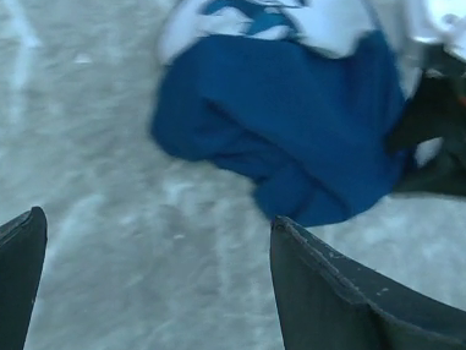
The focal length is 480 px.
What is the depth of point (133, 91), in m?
0.386
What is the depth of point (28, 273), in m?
0.134
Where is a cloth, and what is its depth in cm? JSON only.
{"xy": [288, 113], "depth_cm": 33.7}
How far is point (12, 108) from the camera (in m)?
0.352
